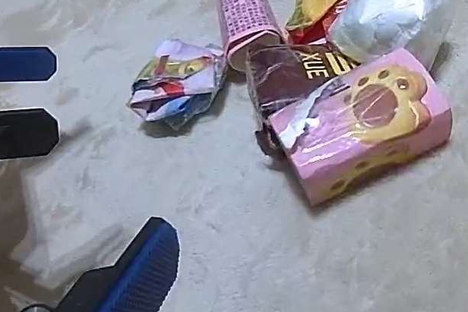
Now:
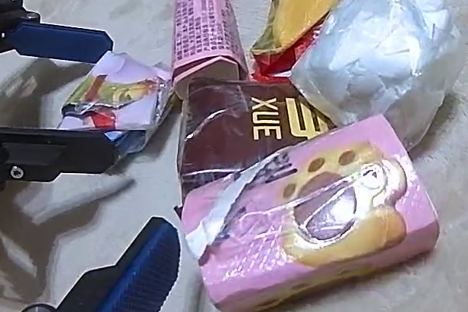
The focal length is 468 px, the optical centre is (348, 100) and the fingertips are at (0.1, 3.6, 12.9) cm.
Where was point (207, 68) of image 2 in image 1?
[257, 40]
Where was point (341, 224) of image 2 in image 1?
[387, 114]
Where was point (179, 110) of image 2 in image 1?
[237, 74]
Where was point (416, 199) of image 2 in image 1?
[435, 94]
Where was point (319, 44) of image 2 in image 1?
[350, 8]
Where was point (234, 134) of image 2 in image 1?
[293, 77]
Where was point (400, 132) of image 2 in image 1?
[417, 57]
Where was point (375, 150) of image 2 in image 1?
[402, 68]
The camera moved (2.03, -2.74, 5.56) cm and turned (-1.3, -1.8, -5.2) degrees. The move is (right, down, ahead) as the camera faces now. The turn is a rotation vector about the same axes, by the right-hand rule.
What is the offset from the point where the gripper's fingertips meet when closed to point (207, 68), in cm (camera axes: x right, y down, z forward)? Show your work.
In image 1: (257, 40)
Lens distortion: small
Without the rotation = (257, 40) rotated by (1.3, 1.8, 5.2) degrees = (278, 22)
Disparity in x = 278 − 207 = 71 px
Pixels from centre = 278 − 348 = -70 px
Depth = (focal length × move right − pixels from centre × move ahead) ÷ disparity = (468 × 2.03 − (-70) × 5.56) ÷ 71 = (950.04 − (-389.2)) ÷ 71 = 1339.24 ÷ 71 = 18.9 cm
Right of the camera ≈ -5.9 cm
Down from the camera ≈ -1.3 cm
Offset = (right, down, depth) − fingertips = (-5.9, -1.3, 18.9) − (0.1, 3.6, 12.9) = (-6.0, -4.9, 6.0) cm
Is that point where the fingertips would close? no
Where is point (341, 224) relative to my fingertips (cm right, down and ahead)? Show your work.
In image 1: (387, 114)
Lens distortion: small
Without the rotation = (387, 114) rotated by (1.3, 1.8, 5.2) degrees = (401, 108)
Disparity in y = 108 − 224 = -116 px
Pixels from centre = 108 − 100 = 8 px
Depth = (focal length × move down − pixels from centre × move ahead) ÷ disparity = (468 × (-2.74) − 8 × 5.56) ÷ (-116) = (-1282.32 − 44.48) ÷ (-116) = -1326.8 ÷ (-116) = 11.4 cm
Right of the camera = (x − centre x) × depth ÷ focal length = (341 − 348) × 11.4 ÷ 468 = -0.2 cm
Down from the camera = (y − centre y) × depth ÷ focal length = (224 − 100) × 11.4 ÷ 468 = 3.0 cm
Offset = (right, down, depth) − fingertips = (-0.2, 3.0, 11.4) − (0.1, 3.6, 12.9) = (-0.3, -0.6, -1.5) cm
Is that point where the fingertips would close? yes
